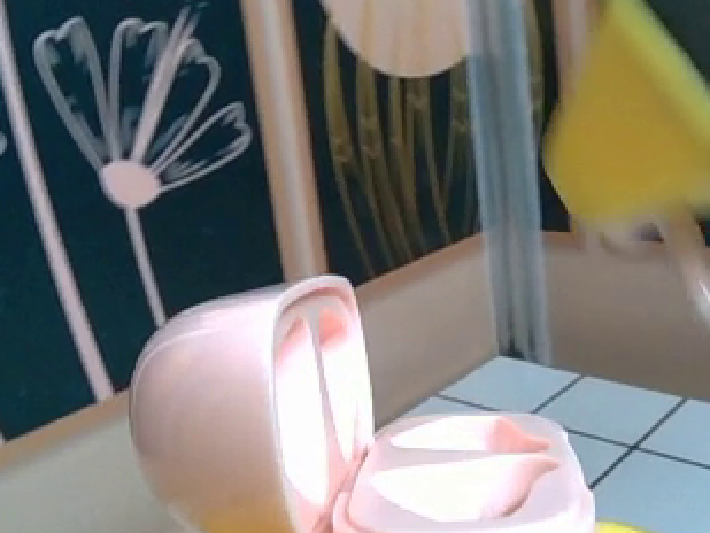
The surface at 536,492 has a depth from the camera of 6.9 cm.
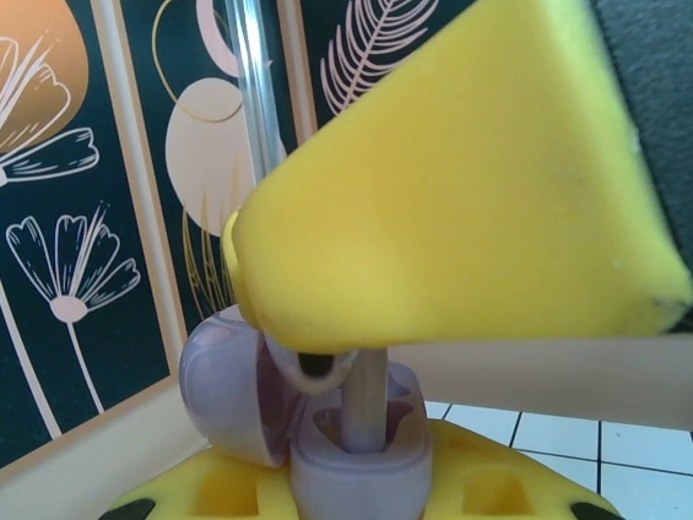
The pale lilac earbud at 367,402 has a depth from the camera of 7.3 cm.
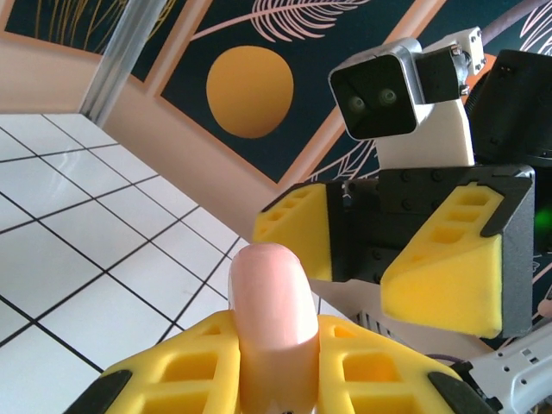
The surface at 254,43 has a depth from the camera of 65.0 cm.
